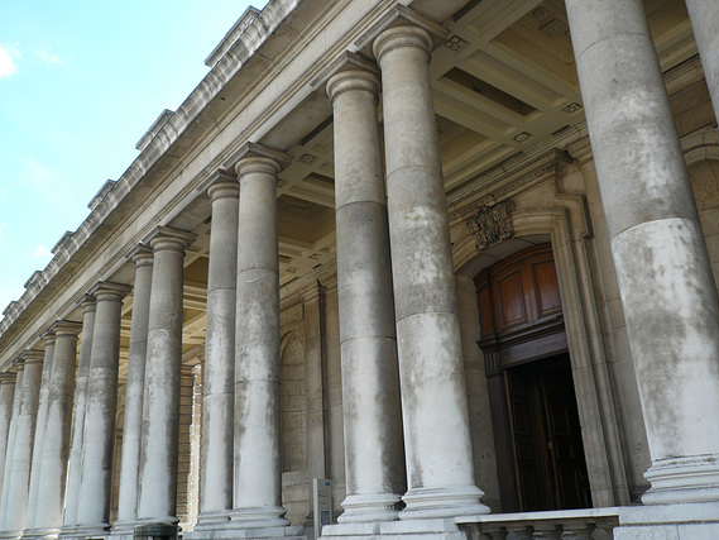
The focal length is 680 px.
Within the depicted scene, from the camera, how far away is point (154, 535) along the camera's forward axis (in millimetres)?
13519

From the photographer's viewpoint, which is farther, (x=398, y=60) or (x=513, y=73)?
(x=513, y=73)

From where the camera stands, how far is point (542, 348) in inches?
681

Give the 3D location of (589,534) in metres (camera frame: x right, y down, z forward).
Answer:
(2.56, 2.93, 7.58)

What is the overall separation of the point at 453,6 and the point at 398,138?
8.89ft

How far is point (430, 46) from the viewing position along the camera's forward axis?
12104 mm

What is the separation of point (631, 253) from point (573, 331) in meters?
8.43

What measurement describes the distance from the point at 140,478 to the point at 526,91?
13.0 m

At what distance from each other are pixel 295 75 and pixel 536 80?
17.1 feet

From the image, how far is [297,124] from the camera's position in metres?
14.7

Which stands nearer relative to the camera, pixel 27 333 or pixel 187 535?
pixel 187 535

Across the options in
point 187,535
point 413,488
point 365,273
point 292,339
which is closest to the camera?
point 413,488

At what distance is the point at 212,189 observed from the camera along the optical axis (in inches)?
661

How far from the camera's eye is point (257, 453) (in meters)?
13.4

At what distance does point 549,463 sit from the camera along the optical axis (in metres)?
18.0

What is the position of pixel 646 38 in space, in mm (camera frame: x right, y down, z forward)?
(3532, -2848, 8398)

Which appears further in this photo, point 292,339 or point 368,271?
point 292,339

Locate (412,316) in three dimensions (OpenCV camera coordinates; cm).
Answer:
(78, 69, 1007)

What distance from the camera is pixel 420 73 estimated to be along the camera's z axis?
1154 centimetres

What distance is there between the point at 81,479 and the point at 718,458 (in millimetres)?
18886

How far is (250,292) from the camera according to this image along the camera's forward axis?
1437cm

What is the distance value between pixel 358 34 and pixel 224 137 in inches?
210

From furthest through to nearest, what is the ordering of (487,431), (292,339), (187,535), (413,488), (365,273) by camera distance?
(292,339) > (487,431) > (187,535) > (365,273) > (413,488)
